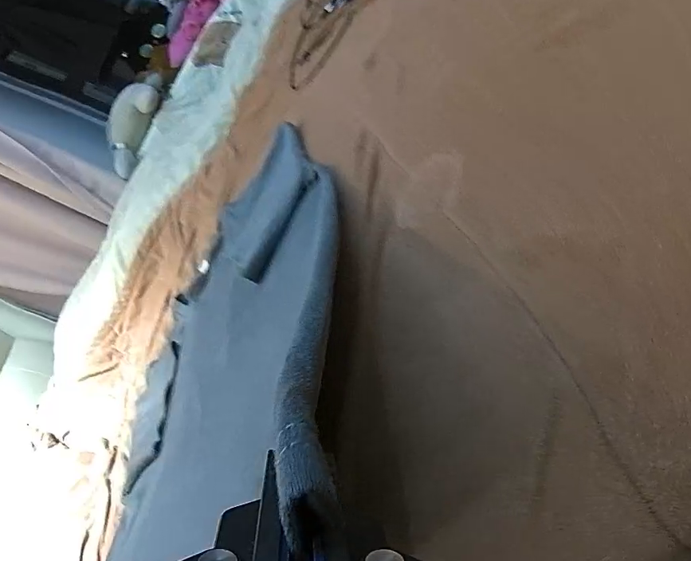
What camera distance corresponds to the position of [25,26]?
1.60 m

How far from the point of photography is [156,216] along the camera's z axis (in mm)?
1122

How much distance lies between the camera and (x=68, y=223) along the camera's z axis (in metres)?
1.70

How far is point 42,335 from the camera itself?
1840 millimetres

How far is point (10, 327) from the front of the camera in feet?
5.85

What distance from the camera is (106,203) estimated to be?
1.65m

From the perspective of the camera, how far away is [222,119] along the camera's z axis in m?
1.04

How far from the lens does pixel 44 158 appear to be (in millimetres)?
1521

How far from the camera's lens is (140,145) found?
167.5 cm
